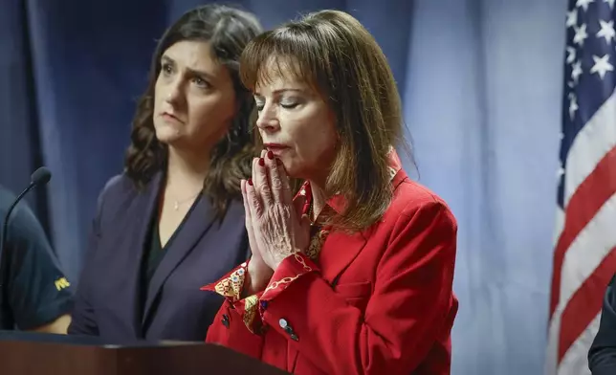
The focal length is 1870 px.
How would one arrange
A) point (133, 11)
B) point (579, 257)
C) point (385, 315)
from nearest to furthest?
1. point (385, 315)
2. point (579, 257)
3. point (133, 11)

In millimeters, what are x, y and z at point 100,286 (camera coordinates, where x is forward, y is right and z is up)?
(5785, -641, -306)

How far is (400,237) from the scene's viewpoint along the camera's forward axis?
13.5 ft

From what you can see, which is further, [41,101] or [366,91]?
[41,101]

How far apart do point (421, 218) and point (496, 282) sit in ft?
3.82

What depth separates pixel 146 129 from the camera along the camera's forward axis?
5.84 meters

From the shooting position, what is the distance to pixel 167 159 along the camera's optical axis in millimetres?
5762

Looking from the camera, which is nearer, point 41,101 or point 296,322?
point 296,322

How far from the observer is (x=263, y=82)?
14.7 ft

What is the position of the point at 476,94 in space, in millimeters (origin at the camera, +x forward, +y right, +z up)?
(5230, 472, 261)

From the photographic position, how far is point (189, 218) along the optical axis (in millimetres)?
5633

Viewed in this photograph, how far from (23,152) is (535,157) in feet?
5.93

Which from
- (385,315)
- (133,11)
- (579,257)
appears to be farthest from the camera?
(133,11)

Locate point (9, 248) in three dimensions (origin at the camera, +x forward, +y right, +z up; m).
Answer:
(5.94, -0.95, -0.19)

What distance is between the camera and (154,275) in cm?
561

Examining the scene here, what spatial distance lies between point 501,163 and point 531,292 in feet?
1.21

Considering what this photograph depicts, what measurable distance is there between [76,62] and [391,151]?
74.8 inches

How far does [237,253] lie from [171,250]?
278mm

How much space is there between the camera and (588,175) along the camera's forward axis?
5105mm

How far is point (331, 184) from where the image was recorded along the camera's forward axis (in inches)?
174

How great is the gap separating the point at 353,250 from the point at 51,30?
212cm

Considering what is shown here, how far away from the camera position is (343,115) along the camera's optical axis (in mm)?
4391

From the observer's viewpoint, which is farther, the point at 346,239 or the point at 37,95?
the point at 37,95
